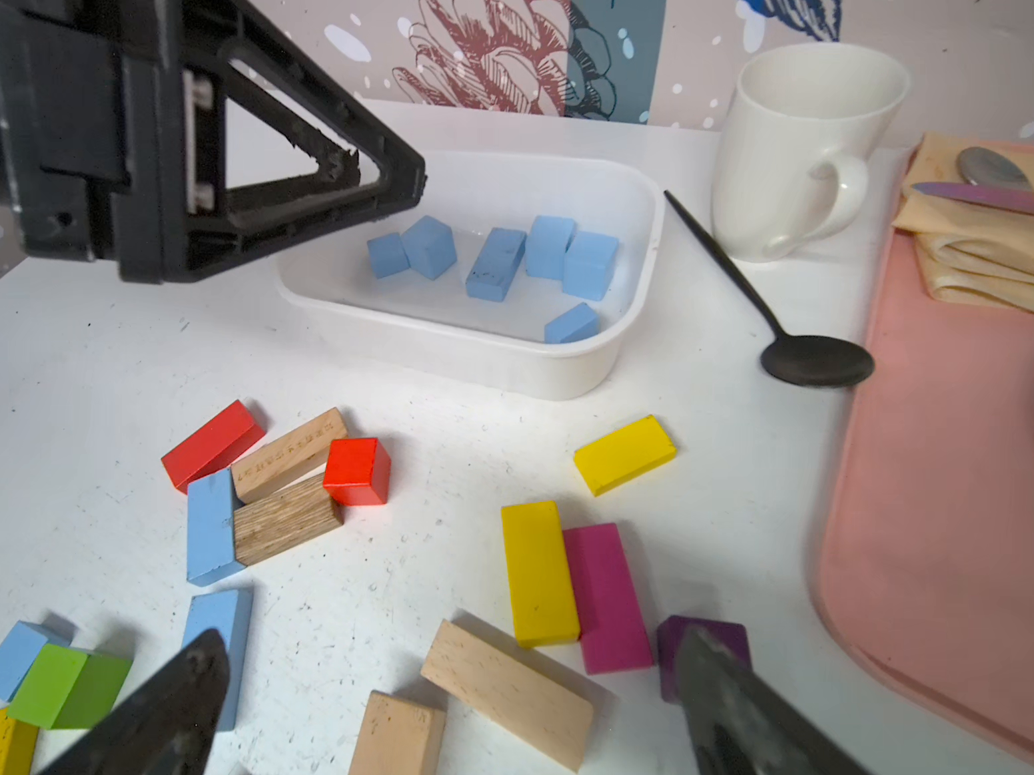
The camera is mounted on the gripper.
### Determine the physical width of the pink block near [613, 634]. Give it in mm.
28

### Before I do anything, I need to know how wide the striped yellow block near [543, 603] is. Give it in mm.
28

